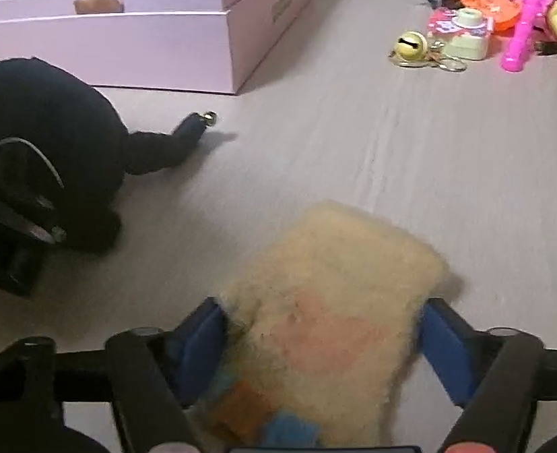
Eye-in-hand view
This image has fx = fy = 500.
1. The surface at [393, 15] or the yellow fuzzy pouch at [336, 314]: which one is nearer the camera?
yellow fuzzy pouch at [336, 314]
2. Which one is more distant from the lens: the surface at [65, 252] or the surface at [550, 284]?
surface at [65, 252]
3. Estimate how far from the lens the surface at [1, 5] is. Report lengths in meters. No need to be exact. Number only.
0.30
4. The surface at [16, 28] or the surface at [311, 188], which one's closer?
surface at [311, 188]
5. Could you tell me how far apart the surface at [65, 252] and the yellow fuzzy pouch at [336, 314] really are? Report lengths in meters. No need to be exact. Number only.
0.13
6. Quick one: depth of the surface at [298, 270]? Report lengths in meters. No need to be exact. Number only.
0.15
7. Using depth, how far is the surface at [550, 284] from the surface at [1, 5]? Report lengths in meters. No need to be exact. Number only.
0.38
